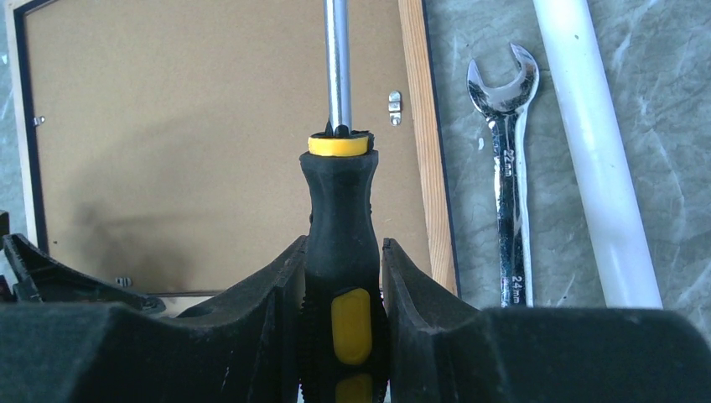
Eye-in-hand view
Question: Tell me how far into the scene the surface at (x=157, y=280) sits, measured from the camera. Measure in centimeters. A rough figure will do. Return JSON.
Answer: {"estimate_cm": 33}

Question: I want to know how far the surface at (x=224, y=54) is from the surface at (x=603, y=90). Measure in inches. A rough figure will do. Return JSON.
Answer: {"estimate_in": 11}

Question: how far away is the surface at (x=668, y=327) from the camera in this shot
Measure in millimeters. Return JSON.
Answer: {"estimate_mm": 32}

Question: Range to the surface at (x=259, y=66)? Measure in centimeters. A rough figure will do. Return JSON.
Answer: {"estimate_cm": 29}

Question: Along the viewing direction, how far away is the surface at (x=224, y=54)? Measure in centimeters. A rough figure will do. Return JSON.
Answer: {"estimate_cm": 30}

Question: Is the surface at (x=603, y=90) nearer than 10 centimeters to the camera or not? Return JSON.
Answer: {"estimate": false}

